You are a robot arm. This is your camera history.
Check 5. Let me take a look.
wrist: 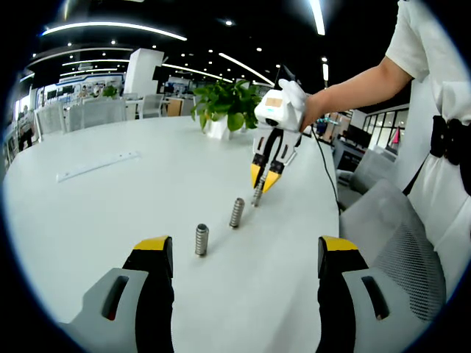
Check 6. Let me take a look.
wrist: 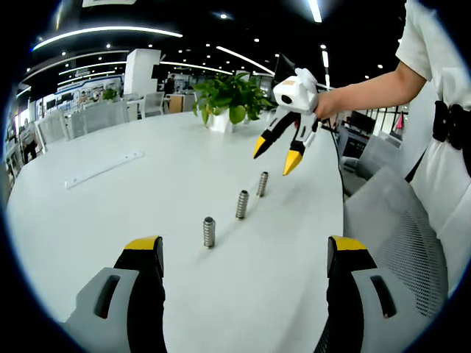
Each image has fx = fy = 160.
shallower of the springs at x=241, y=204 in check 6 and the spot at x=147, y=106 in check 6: springs at x=241, y=204 in check 6
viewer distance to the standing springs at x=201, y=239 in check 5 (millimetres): 172
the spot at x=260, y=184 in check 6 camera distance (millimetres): 323
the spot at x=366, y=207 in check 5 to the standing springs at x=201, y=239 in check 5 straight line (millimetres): 352
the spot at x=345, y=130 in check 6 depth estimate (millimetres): 2434
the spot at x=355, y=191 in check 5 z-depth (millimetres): 1352
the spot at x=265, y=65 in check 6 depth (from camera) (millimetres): 5007
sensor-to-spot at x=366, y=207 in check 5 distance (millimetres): 269
